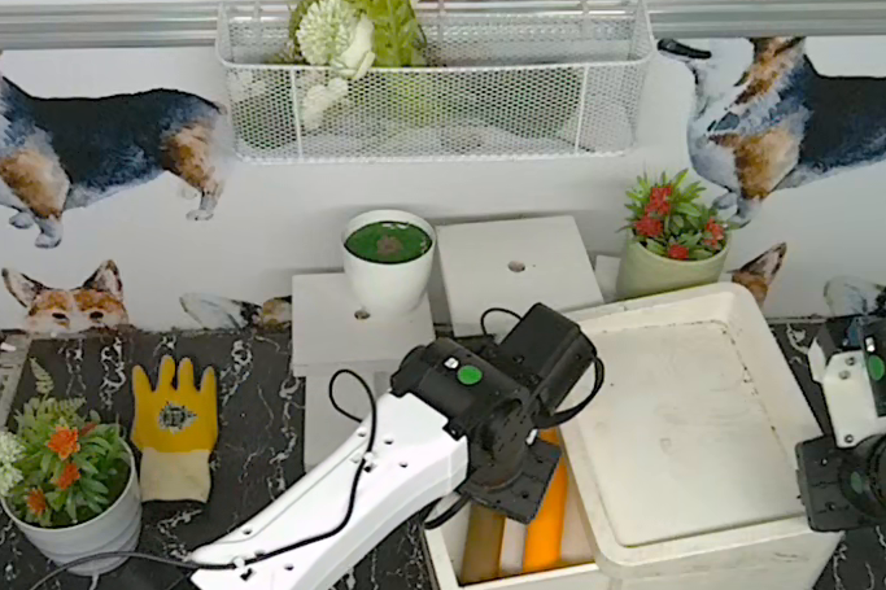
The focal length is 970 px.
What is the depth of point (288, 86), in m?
0.865
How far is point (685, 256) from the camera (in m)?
0.957
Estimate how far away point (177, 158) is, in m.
1.078
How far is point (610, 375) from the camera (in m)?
0.870
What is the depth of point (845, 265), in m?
1.221
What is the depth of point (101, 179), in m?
1.099
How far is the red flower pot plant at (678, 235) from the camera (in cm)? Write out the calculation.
Physical size ≈ 10.7 cm
Edge pixels: (623, 235), (732, 235)
Size in the image = 732 - 623 = 109 px
Depth = focal length * physical size / size in the image = 970 * 10.7 / 109 = 95.2 cm
